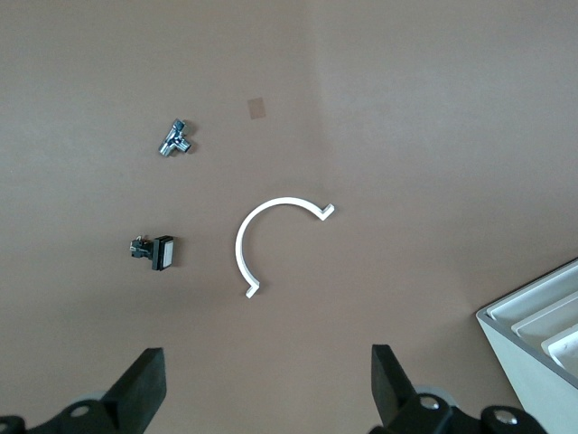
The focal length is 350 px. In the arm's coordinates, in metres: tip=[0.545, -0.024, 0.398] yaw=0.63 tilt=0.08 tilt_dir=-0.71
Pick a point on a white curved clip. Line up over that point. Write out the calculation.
White curved clip: pixel (321, 214)
Going straight down, the gripper lands at: (280, 218)
Error right in the image ≈ 0.064 m
Error up in the image ≈ 0.006 m
Image right, in the arm's axes = (cos(yaw), sin(yaw)) = (cos(0.63), sin(0.63)) = (0.808, 0.589)
Image up, in the arm's axes = (-sin(yaw), cos(yaw)) = (-0.589, 0.808)
Move = error right × image right + error up × image up = 0.064 × (0.808, 0.589) + 0.006 × (-0.589, 0.808) = (0.048, 0.043) m
Target = tip + move = (0.545, -0.024) + (0.048, 0.043) = (0.593, 0.019) m
Distance to move = √(0.048² + 0.043²) = 0.064 m
Lined up before moving (within 0.02 m)? 0.064 ≥ 0.02, so no
